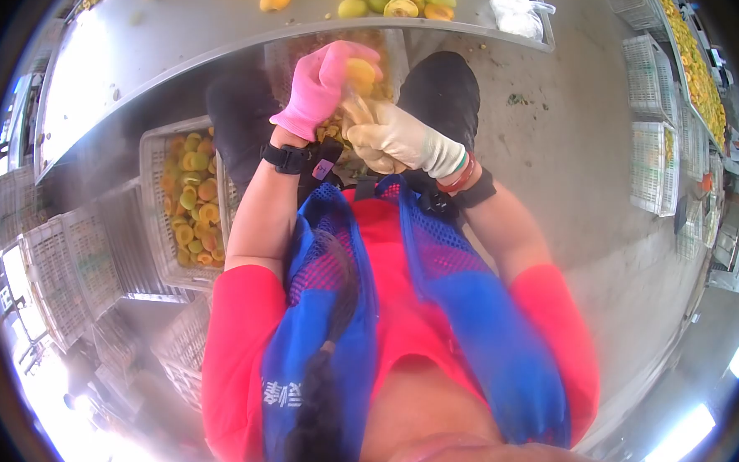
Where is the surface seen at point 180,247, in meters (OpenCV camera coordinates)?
(-0.702, 0.061, 0.755)

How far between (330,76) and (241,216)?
21.3 centimetres

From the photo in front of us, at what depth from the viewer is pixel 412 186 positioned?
360 millimetres

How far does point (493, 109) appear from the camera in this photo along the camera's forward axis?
80.0 centimetres

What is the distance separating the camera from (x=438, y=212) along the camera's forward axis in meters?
0.345

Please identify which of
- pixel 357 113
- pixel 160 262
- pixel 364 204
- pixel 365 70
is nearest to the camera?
pixel 365 70

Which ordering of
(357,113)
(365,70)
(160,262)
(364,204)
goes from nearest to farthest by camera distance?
1. (365,70)
2. (357,113)
3. (364,204)
4. (160,262)

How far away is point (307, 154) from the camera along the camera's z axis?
1.038 ft

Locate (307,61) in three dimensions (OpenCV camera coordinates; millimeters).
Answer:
(-67, -179, 221)

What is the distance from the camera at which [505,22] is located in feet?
1.115

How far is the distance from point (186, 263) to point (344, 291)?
2.839 feet

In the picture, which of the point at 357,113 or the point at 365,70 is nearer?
the point at 365,70

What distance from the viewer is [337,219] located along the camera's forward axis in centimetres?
35.5

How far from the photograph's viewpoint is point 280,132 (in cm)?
28.0

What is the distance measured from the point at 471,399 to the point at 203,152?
2.857ft

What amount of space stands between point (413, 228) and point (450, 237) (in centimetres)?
5.0

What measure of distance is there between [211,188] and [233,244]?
520 mm

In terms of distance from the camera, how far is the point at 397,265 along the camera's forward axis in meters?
0.293

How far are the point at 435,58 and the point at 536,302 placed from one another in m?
0.450

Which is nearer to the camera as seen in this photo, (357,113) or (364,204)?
(357,113)

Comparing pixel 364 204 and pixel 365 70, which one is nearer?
pixel 365 70

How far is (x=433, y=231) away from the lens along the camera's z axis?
31.5 cm

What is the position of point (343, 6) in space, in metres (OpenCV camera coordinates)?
(-0.056, -0.439, 0.352)
